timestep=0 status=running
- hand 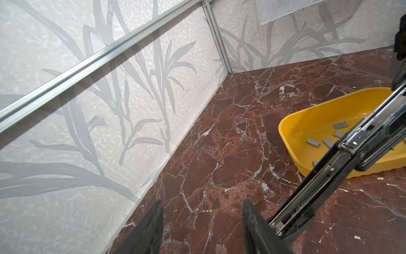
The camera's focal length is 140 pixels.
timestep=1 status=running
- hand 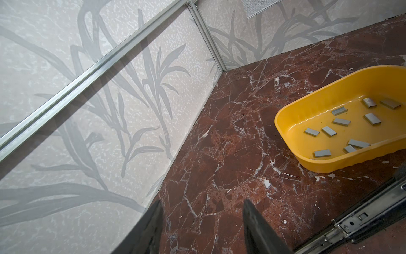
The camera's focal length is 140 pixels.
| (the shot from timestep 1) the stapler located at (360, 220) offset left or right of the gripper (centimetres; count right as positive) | 20.4 |
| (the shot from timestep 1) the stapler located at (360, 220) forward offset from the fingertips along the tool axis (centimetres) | 4.9 |
